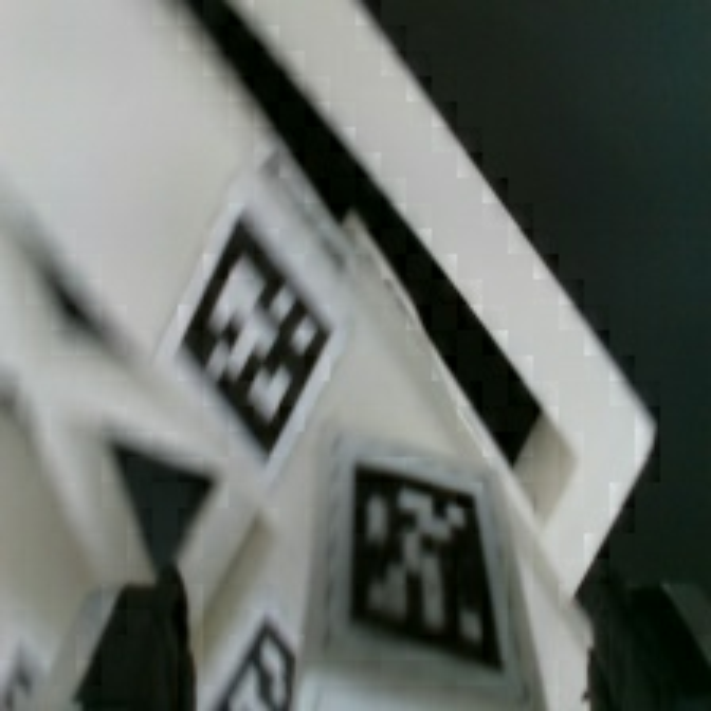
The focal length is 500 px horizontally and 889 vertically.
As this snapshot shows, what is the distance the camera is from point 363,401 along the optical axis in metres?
0.105

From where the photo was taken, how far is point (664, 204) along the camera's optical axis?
19.1 centimetres

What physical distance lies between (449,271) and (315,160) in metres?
0.052

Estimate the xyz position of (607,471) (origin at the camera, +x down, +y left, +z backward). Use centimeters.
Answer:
(2.4, -8.5, -17.4)

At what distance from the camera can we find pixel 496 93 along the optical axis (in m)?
0.179

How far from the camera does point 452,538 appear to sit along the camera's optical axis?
85mm

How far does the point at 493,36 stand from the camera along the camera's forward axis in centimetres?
17.6

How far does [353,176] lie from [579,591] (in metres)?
0.139

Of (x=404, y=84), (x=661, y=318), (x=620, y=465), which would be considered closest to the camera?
(x=404, y=84)

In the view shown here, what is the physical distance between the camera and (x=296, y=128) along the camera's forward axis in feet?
0.569

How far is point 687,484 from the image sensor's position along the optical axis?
213mm

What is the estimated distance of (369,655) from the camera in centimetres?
7.0

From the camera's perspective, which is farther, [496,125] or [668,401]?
[668,401]

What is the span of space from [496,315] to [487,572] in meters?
0.088

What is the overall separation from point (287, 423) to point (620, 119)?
0.147 m

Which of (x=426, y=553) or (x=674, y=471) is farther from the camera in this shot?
(x=674, y=471)

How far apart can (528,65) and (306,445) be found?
0.401 feet

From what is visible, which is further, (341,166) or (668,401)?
(668,401)

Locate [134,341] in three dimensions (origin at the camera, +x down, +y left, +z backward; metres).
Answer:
(-0.001, 0.047, -0.105)

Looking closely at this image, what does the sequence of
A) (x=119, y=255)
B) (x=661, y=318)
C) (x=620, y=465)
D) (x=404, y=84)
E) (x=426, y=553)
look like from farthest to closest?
(x=661, y=318)
(x=620, y=465)
(x=404, y=84)
(x=119, y=255)
(x=426, y=553)

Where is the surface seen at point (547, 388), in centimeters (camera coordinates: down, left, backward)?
(0.7, -6.3, -16.8)

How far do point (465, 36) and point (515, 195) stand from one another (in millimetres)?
38

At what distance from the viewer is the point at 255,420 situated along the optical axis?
105mm
